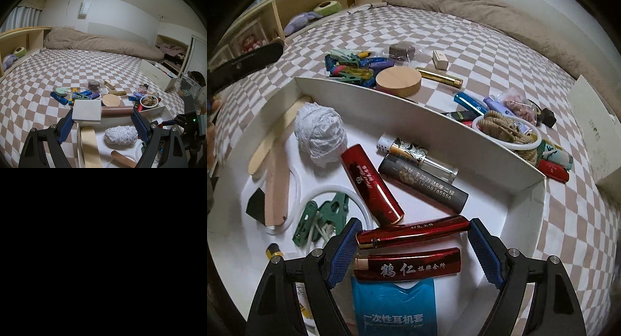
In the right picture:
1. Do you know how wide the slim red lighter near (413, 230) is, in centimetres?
About 1.4 centimetres.
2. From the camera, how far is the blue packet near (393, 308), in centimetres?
About 8.8 centimetres.
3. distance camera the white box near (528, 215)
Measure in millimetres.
About 104 millimetres.
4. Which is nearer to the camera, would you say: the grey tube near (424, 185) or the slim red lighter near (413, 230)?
The slim red lighter.
